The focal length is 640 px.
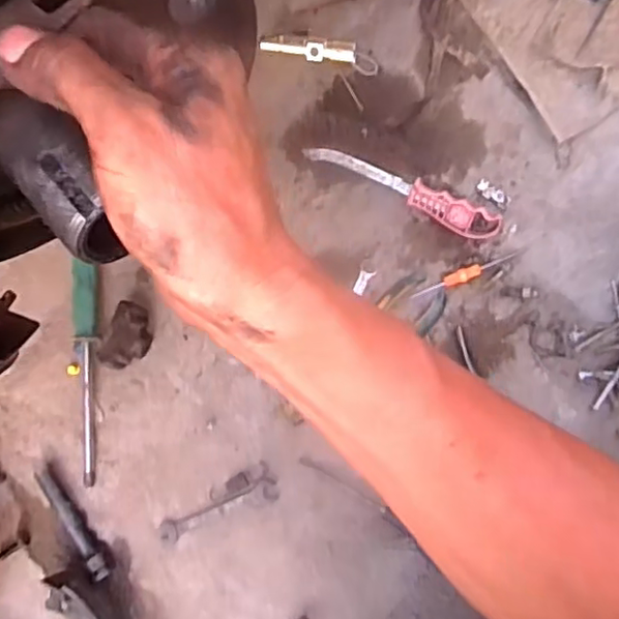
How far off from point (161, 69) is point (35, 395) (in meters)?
0.57

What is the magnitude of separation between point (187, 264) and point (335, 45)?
1.704 feet

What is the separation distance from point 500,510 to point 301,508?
0.42 m

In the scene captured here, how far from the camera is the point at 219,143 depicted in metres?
0.22

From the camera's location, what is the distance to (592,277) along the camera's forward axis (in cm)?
63.1

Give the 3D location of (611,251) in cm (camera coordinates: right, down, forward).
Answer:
(29.7, -5.8, 63.1)

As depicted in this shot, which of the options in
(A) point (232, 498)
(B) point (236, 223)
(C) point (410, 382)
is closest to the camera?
(B) point (236, 223)

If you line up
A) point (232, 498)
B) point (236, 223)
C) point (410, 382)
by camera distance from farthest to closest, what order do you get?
point (232, 498) > point (410, 382) > point (236, 223)

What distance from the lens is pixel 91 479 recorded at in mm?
679

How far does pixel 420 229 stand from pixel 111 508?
1.439 feet

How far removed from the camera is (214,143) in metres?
0.22

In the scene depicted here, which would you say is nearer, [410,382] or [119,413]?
[410,382]

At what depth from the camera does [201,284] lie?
0.22m

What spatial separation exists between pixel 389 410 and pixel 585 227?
0.48 metres

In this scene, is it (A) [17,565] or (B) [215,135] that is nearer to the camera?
(B) [215,135]

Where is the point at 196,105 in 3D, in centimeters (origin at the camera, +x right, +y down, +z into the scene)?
(-3.8, -6.9, 21.6)

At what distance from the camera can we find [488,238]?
0.65 meters

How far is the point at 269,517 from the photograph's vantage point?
649 millimetres

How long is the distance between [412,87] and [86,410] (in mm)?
489

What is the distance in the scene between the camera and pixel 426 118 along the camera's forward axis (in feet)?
2.22

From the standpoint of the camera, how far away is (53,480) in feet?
2.23

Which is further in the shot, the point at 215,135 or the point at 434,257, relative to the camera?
the point at 434,257

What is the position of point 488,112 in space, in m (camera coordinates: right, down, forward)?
(0.185, -0.204, 0.663)
